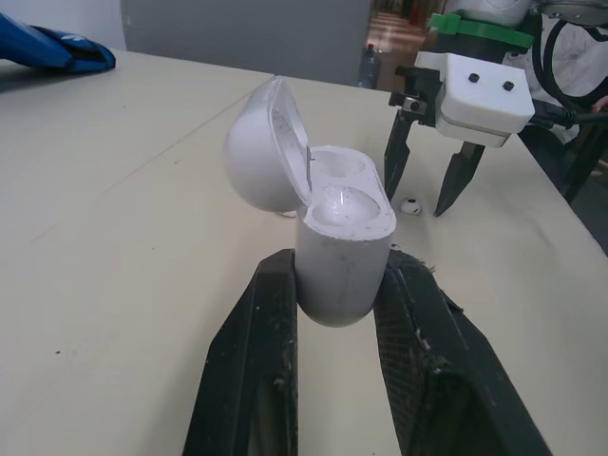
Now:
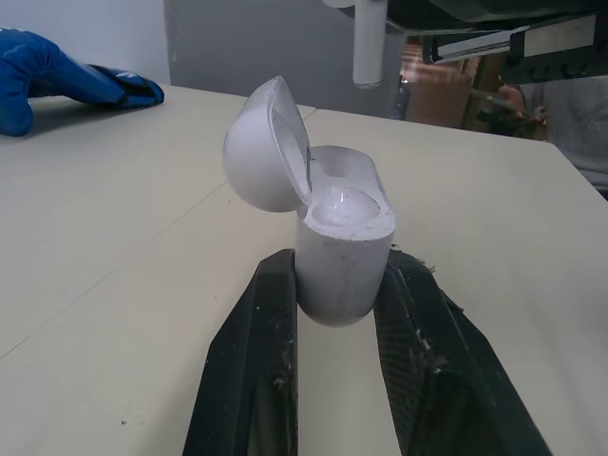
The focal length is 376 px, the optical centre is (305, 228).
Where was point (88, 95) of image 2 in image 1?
[32, 59]
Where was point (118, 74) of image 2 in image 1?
[63, 37]
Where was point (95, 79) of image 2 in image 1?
[38, 42]
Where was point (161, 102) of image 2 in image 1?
[113, 67]
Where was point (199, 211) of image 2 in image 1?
[149, 180]
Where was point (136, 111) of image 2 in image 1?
[86, 77]
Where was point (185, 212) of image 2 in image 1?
[135, 181]
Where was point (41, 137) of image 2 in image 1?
out of view
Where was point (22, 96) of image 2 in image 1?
out of view
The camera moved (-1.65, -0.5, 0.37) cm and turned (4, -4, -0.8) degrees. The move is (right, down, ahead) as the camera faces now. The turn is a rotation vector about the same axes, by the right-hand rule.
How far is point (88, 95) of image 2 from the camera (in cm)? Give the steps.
Same point in image 1: (32, 59)
Lens distortion: small
Without the rotation = (32, 59) rotated by (-4, 4, 0.8) degrees = (79, 93)
Shift in x = 79 - 88 = -9 px, too small to triangulate
Estimated depth: about 47.2 cm
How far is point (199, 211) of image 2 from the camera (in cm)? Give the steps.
Same point in image 1: (149, 180)
Lens distortion: small
Without the rotation = (149, 180) rotated by (-4, 4, 0.8) degrees = (180, 205)
Shift in x = 180 - 199 = -19 px
Pixels from centre = 180 - 305 = -125 px
Depth = (focal length * move right - pixels from centre * move ahead) / shift = (376 * (-1.65) - (-125) * 0.37) / (-19) = (-620.4 - (-46.25)) / (-19) = -574.15 / (-19) = 30.2 cm
